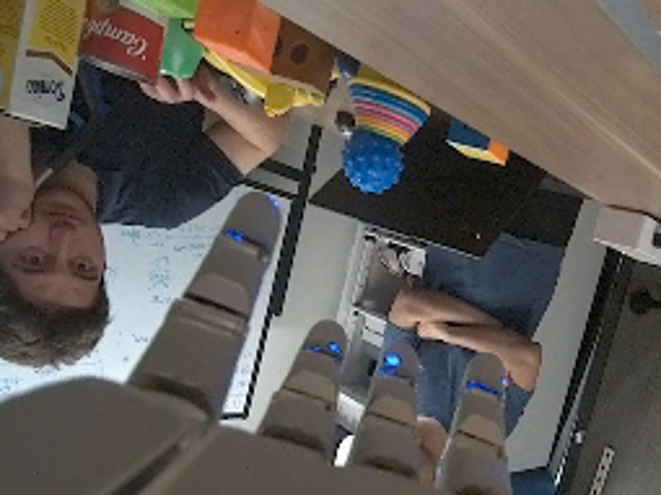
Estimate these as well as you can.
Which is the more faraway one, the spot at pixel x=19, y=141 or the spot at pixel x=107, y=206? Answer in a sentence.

Out of the spot at pixel x=19, y=141 and the spot at pixel x=107, y=206, the one further from the camera is the spot at pixel x=107, y=206.

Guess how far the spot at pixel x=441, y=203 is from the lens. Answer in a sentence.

The picture puts the spot at pixel x=441, y=203 at a depth of 73.5 centimetres.

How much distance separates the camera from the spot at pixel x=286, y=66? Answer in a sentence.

The range from the camera to the spot at pixel x=286, y=66 is 66.4 centimetres.

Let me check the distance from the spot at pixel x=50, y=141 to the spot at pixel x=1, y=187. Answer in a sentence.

As the crow flies, the spot at pixel x=50, y=141 to the spot at pixel x=1, y=187 is 13.7 centimetres.

